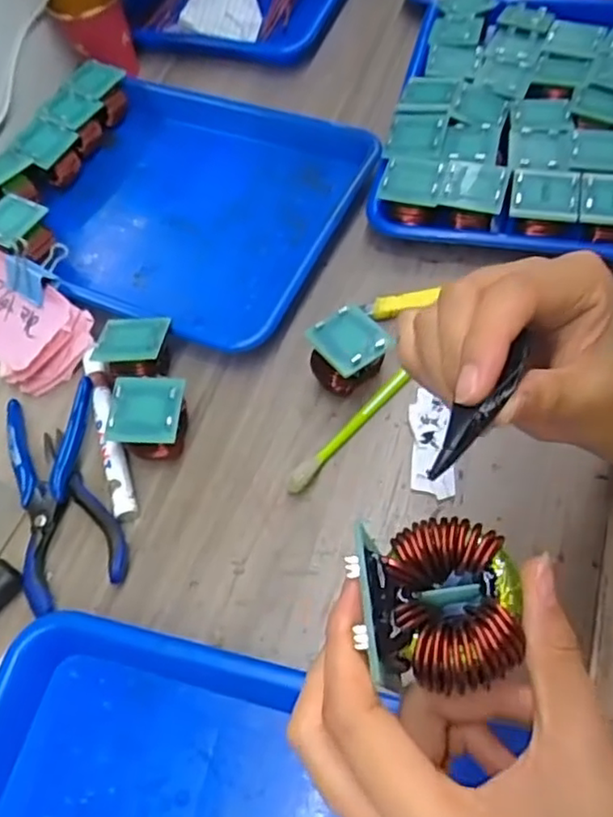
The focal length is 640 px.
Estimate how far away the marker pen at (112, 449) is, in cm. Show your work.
Opposite edges: (90, 347), (127, 521)
Physical span parallel to the image plane ≈ 12.2 cm
Span in the image = √((127 − 90)² + (521 − 347)²) = 178 px
Depth = focal length × physical span ÷ span in the image = 640 × 12.2 ÷ 178 = 43.9 cm
